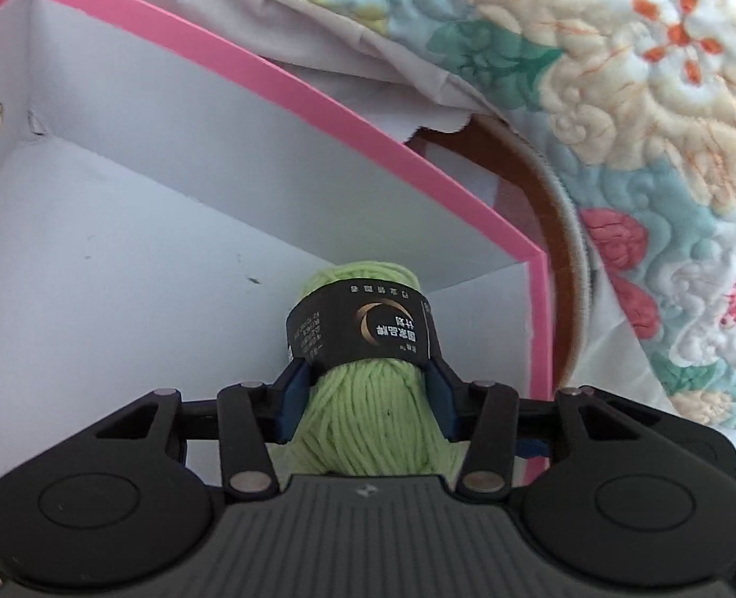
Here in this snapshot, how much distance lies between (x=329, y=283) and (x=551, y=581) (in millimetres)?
127

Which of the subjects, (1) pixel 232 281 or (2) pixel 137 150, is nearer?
(2) pixel 137 150

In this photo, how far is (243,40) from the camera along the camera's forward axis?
167mm

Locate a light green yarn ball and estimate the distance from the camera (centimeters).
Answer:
[361, 425], 12.7 centimeters

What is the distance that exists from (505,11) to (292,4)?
0.100m

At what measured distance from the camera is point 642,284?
193 millimetres

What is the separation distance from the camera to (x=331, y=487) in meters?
0.061

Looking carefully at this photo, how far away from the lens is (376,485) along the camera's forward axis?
6.3cm

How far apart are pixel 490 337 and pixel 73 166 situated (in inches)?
9.64

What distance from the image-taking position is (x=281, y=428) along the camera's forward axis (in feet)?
0.320

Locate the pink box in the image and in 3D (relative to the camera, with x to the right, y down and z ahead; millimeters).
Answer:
(255,74), at (-40, -80, 122)

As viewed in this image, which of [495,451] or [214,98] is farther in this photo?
[214,98]

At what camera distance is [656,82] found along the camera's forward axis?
0.352ft

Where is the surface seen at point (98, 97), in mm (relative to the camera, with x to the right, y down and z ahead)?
(-120, -87, 129)

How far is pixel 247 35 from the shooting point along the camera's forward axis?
165 millimetres

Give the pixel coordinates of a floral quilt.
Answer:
[653,79]

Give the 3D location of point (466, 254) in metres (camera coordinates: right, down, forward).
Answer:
(0.053, -0.023, 0.208)

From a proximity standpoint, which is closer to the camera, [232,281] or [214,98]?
[214,98]

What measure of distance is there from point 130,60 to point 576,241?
0.240 m

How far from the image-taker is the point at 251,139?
0.151m
